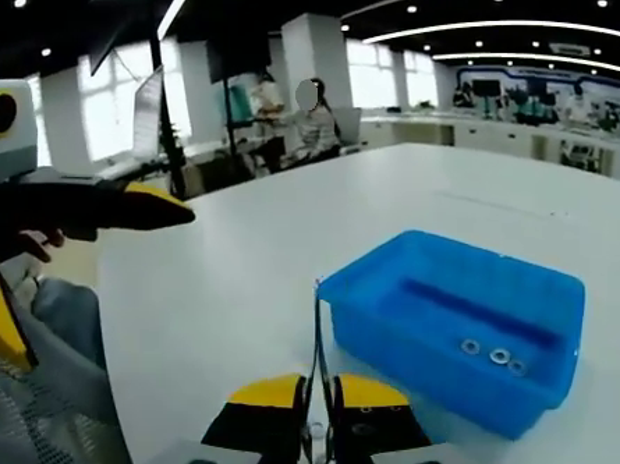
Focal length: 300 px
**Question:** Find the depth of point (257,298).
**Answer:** Somewhere near 278 millimetres.

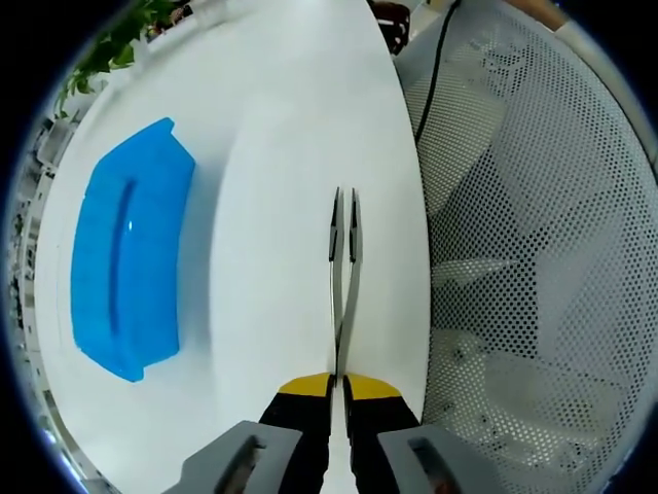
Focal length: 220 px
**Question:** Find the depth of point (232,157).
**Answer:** Somewhere near 135 millimetres.

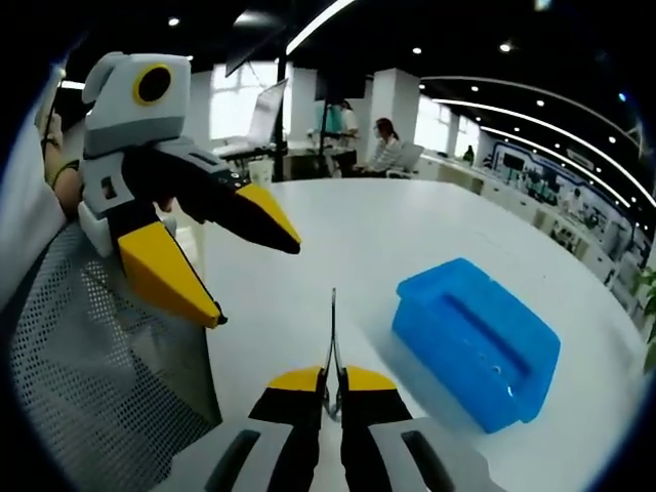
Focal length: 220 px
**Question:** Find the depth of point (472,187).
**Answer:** Somewhere near 2968 millimetres.

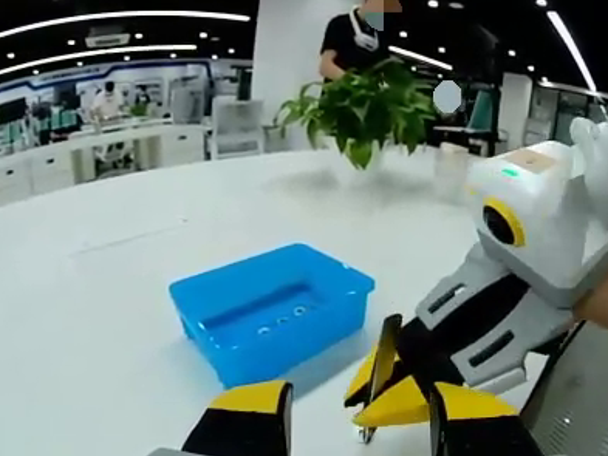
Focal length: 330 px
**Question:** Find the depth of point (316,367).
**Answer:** Somewhere near 270 millimetres.

